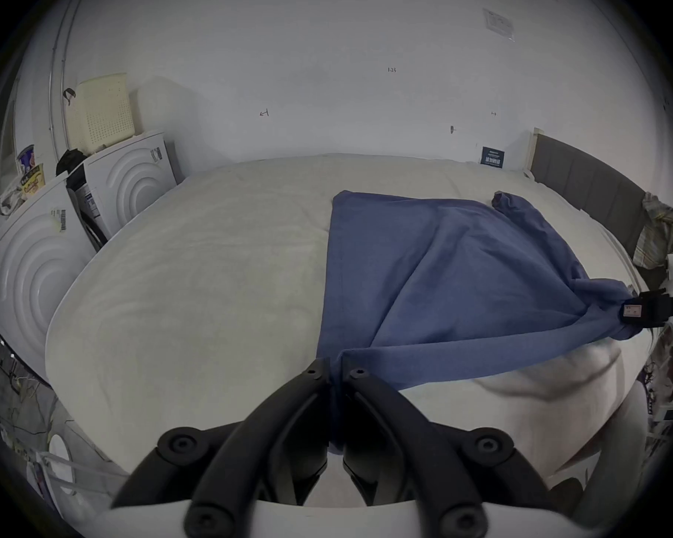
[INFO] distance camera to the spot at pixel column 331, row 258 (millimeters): 300
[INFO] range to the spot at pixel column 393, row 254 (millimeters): 283
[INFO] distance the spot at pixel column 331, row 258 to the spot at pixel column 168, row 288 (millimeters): 275
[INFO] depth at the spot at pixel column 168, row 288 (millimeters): 277
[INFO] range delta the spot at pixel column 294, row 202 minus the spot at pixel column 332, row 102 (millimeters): -350
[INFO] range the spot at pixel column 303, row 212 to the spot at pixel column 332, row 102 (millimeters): 789
